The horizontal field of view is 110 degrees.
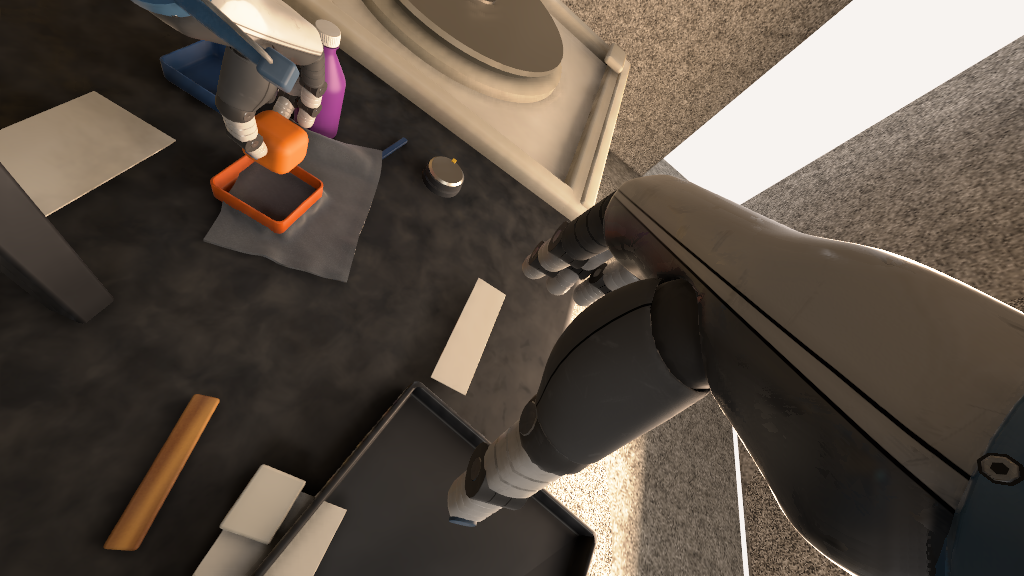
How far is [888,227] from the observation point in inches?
85.77

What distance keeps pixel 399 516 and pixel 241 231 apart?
429 millimetres

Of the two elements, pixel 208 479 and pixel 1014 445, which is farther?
pixel 208 479

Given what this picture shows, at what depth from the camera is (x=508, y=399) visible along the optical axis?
23.49 inches

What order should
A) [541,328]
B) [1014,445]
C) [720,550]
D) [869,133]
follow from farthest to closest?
1. [869,133]
2. [720,550]
3. [541,328]
4. [1014,445]

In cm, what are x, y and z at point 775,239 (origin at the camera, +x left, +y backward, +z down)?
(-6.2, -8.5, -1.1)

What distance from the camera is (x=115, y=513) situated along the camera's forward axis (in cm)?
33.7

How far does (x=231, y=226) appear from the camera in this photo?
1.601ft

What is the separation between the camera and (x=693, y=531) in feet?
5.838

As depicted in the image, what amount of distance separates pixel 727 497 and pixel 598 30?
2.969 meters

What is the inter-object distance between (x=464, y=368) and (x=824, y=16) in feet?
9.468

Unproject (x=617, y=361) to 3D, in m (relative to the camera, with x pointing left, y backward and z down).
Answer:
(-0.030, -0.101, 0.021)

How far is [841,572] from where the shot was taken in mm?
1562

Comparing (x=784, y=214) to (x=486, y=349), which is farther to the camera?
(x=784, y=214)

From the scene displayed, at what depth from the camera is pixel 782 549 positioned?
1.771m

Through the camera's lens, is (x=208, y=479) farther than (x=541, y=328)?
No

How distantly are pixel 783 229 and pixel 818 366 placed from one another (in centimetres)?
4.0

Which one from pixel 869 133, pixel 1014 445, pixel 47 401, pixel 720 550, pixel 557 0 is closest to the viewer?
pixel 1014 445

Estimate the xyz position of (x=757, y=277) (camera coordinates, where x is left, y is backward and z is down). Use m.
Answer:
(-0.055, -0.081, -0.002)

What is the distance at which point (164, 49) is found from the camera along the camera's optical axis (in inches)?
21.55

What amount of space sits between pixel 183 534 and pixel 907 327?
0.540 metres

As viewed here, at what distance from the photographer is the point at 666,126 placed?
2717mm

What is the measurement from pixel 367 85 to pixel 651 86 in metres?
2.444
